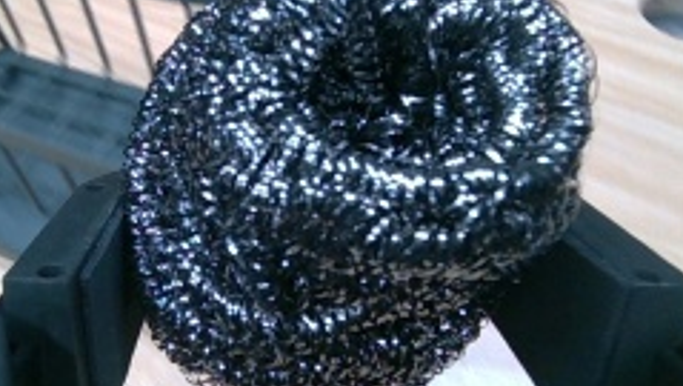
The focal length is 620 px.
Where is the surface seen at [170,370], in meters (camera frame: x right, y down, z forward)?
(-0.068, 0.070, 0.239)

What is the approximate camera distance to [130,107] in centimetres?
28.4

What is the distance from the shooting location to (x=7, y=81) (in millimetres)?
291

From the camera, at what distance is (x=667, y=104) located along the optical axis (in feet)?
1.09

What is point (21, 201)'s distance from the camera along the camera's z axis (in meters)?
0.27

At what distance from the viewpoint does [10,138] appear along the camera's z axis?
18.7 centimetres

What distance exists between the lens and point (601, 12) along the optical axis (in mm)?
381

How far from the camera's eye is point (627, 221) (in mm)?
287

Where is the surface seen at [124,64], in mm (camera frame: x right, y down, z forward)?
(-130, -77, 359)

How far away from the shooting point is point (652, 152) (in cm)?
31.2

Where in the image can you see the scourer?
[364,164]
